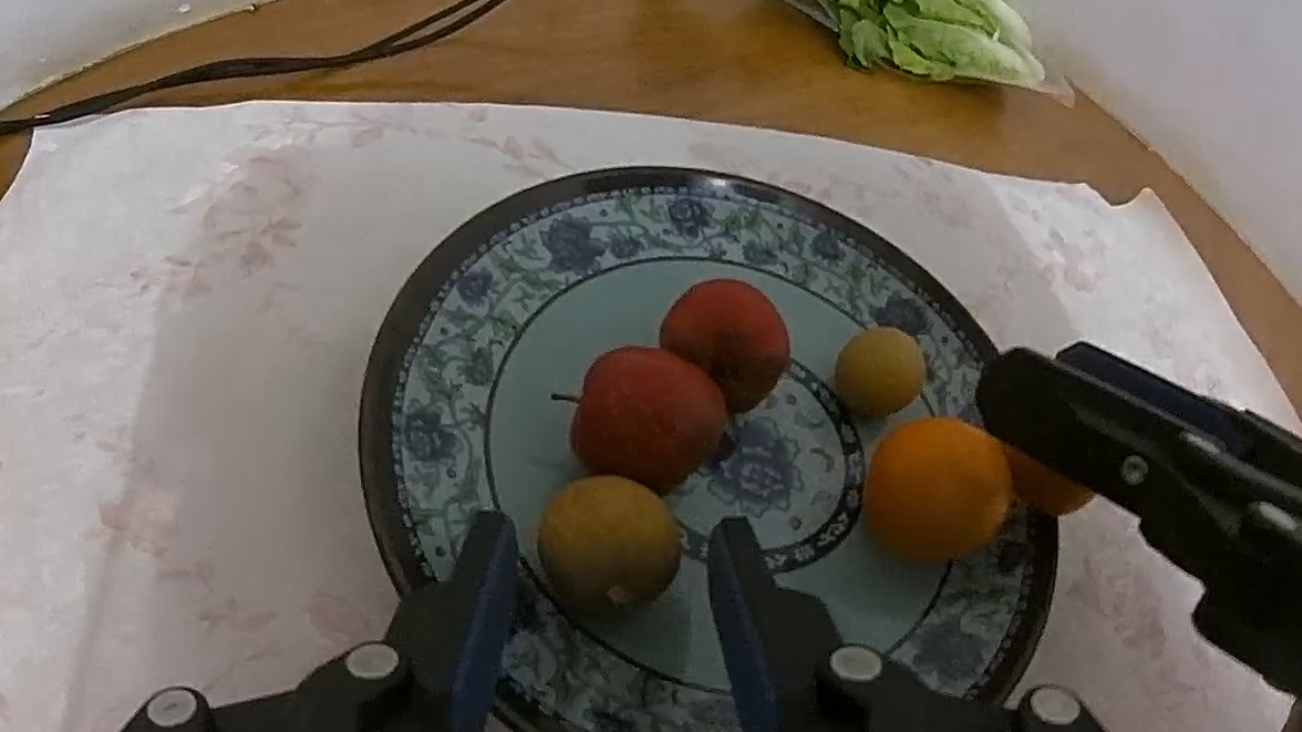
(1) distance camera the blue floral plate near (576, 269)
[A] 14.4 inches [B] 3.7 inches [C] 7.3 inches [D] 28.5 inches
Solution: [C] 7.3 inches
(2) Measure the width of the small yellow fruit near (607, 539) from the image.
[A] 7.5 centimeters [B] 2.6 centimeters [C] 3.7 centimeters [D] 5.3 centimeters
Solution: [B] 2.6 centimeters
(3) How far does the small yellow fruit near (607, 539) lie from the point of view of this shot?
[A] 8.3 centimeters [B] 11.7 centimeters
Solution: [B] 11.7 centimeters
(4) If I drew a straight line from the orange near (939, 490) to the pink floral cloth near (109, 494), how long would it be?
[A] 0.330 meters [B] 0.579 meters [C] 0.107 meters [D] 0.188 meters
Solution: [D] 0.188 meters
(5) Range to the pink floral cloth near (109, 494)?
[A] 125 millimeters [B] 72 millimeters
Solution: [A] 125 millimeters
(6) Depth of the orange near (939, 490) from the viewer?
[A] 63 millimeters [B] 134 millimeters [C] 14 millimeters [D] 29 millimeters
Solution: [B] 134 millimeters
